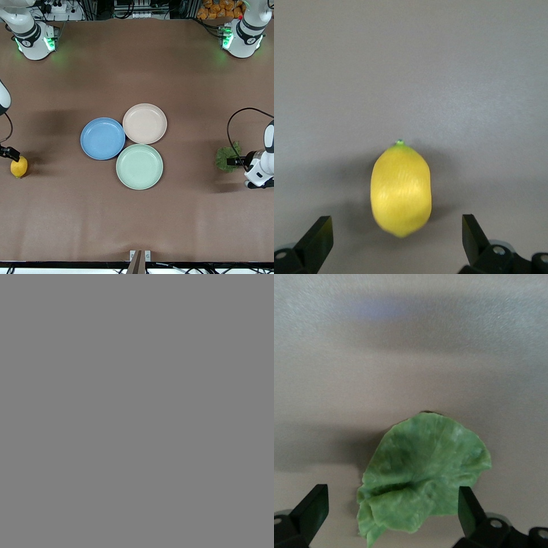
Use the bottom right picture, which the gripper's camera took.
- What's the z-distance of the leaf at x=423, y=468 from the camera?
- 185 millimetres
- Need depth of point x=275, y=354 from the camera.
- 144 millimetres
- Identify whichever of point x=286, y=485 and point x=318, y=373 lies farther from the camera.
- point x=286, y=485
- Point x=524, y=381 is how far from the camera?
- 170 millimetres
